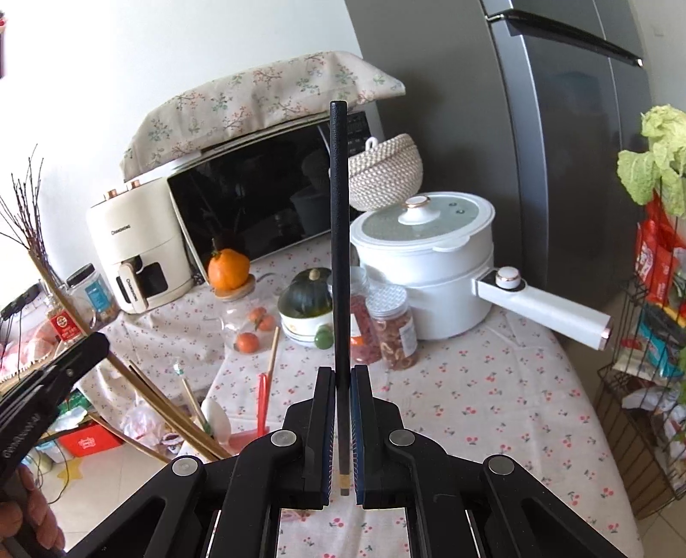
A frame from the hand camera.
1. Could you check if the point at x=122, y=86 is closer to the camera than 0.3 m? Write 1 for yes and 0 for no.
0
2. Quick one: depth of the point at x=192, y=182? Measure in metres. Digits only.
0.554
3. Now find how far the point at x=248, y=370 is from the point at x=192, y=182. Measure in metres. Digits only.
0.380
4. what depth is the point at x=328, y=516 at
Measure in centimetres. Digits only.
29.0
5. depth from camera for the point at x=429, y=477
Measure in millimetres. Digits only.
64
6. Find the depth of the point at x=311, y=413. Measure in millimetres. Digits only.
93
